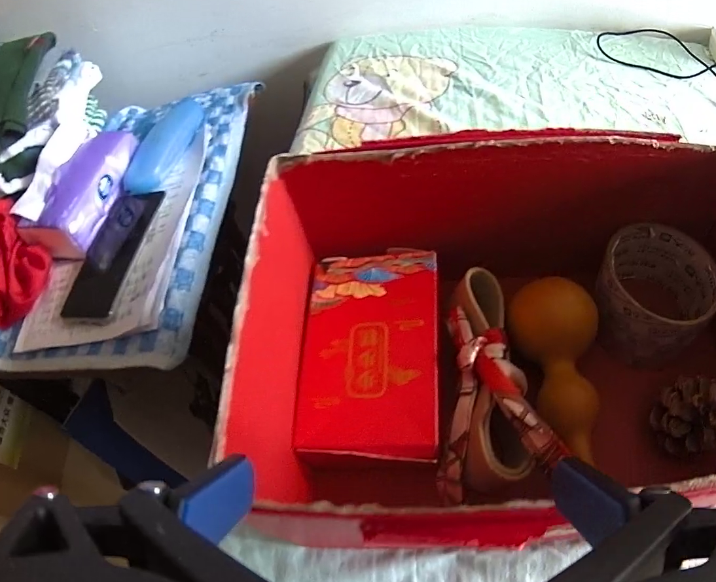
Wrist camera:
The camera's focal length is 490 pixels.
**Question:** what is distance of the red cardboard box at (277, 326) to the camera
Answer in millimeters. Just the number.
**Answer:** 258

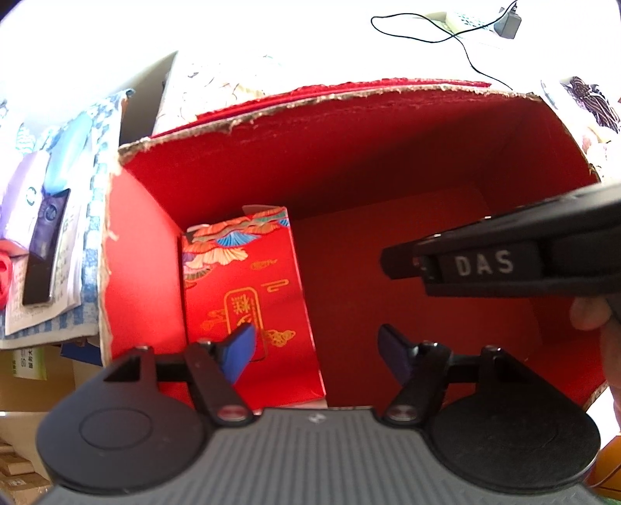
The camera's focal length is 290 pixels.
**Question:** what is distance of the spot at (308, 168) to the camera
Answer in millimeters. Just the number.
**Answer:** 205

